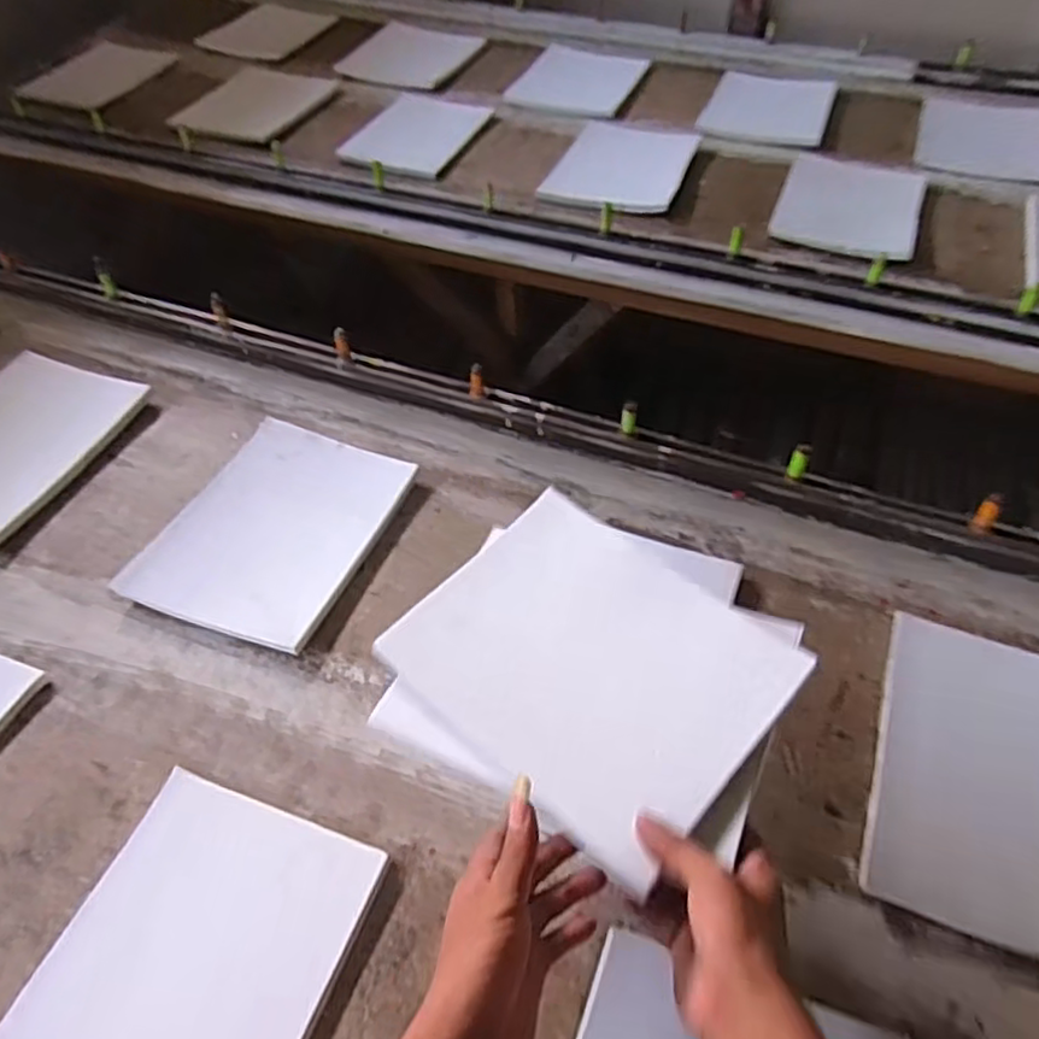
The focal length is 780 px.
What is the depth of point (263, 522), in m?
0.838
